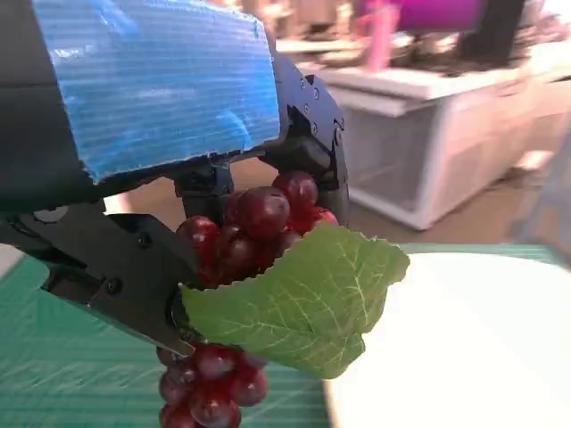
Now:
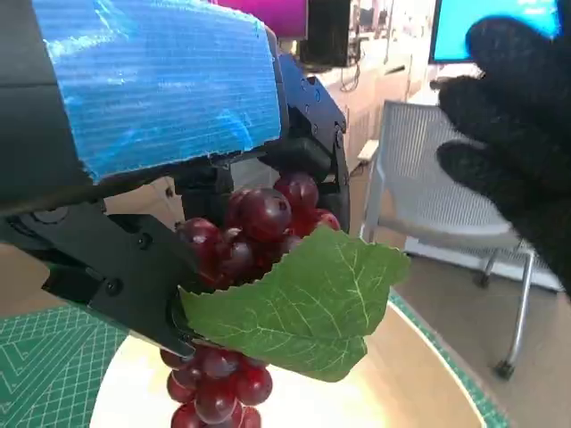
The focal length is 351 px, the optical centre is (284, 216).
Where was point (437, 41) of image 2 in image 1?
out of view
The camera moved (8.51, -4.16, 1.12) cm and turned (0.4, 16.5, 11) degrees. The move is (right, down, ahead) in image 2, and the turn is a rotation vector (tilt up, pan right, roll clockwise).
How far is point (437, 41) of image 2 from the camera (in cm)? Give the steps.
In image 1: out of view, so can't triangulate
Depth ≈ 112.0 cm
